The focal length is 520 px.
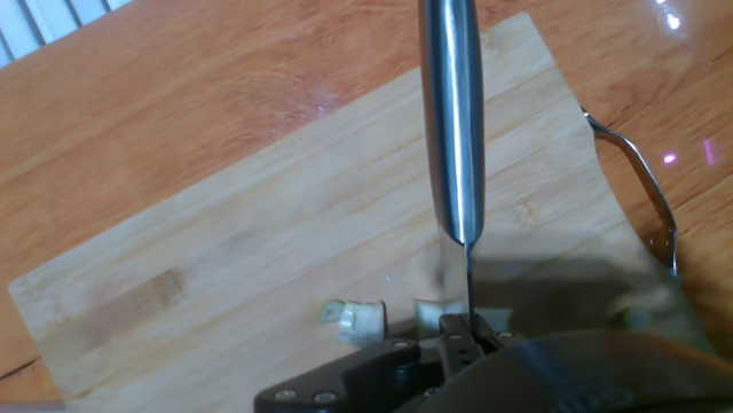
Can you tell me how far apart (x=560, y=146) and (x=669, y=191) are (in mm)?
73

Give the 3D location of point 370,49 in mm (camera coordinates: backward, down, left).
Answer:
(-312, -95, 2)

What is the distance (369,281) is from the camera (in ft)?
0.950

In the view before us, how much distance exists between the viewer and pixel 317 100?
12.24 inches

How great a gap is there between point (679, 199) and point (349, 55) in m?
0.211

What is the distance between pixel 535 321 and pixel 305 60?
20.2 centimetres

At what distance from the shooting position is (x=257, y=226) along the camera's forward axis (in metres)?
0.292

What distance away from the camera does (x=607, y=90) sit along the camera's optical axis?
0.307 meters

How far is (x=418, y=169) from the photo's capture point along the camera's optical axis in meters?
0.293

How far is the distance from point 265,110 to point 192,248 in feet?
0.299

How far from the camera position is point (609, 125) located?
0.306m

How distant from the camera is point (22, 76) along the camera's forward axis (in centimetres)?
31.6

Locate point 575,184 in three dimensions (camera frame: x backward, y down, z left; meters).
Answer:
(-0.290, -0.014, -0.113)

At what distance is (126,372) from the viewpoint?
28.8 centimetres

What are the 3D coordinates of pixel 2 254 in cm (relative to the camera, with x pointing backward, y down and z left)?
(-31.0, 2.7, 22.2)

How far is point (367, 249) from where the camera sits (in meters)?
0.291

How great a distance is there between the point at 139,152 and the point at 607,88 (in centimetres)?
28.1

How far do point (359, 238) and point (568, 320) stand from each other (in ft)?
0.410
